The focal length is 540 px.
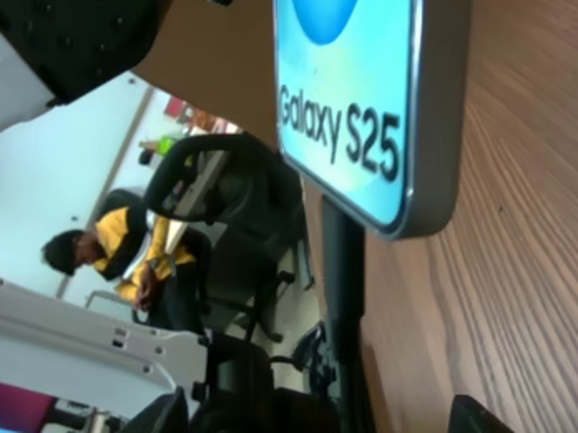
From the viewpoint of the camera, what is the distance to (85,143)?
8.636ft

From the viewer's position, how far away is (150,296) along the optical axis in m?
2.427

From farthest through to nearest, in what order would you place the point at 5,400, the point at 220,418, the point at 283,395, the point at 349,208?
the point at 5,400
the point at 283,395
the point at 220,418
the point at 349,208

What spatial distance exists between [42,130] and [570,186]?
2.624 metres

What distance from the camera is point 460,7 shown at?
0.196 ft

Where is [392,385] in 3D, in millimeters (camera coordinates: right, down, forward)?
(90, 147, 461)

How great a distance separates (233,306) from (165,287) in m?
0.316

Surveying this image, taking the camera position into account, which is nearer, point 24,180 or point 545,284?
point 545,284

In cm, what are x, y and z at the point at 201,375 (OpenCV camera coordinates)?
(-6.5, 11.9, 40.5)

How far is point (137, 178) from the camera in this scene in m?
2.724

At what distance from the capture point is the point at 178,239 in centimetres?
239.7

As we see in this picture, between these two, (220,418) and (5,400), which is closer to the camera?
(220,418)

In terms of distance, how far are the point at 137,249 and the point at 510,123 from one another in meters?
2.383

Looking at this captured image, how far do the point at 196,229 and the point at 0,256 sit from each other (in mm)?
1115

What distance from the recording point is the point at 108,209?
273.0 centimetres

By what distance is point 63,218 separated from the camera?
2786mm

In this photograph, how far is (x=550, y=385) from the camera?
0.322m

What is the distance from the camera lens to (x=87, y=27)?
226 mm

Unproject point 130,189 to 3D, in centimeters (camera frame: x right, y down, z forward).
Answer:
(-78.5, -13.1, 272.8)

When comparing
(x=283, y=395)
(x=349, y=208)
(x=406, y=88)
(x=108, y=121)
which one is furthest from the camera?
(x=108, y=121)

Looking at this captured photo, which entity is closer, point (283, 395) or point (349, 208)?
point (349, 208)

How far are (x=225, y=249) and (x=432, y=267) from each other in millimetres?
1997

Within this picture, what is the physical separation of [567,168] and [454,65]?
14.28 inches
